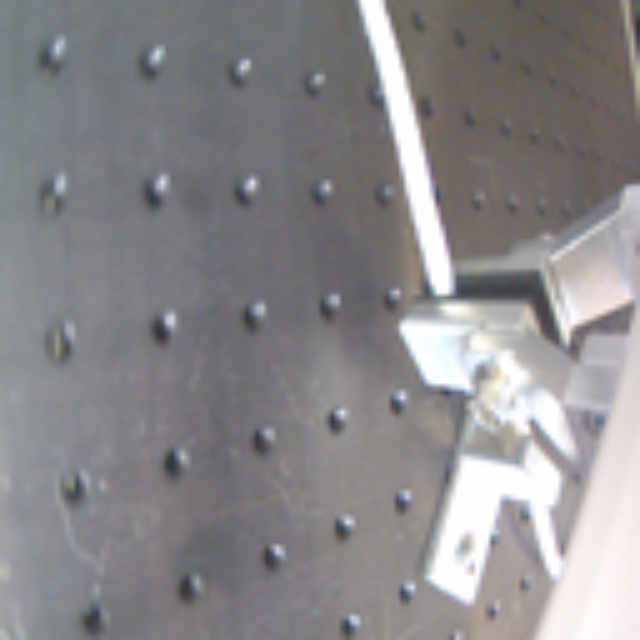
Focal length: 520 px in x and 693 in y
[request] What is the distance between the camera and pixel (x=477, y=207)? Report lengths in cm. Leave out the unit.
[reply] 19.4
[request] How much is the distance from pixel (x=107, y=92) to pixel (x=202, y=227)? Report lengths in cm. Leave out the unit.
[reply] 3.4
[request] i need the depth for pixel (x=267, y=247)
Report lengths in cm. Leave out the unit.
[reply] 13.8
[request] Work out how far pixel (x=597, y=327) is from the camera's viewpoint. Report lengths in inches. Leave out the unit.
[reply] 10.3
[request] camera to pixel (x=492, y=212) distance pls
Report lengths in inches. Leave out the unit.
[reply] 7.7
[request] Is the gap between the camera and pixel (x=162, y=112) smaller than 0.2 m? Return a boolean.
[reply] True
